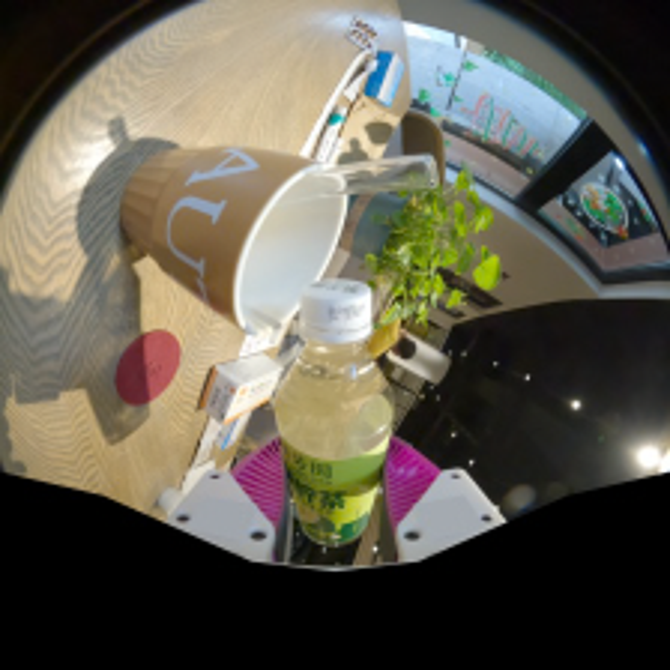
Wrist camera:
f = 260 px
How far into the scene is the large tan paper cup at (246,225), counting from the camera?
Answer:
The large tan paper cup at (246,225) sits about 7.7 centimeters away.
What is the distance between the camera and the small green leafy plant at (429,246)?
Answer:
36.1 centimeters from the camera.
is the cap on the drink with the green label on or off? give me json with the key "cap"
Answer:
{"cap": "on"}
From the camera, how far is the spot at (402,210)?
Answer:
The spot at (402,210) sits about 36.3 centimeters away.
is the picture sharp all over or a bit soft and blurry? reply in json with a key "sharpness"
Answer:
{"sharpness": "a bit soft and blurry"}
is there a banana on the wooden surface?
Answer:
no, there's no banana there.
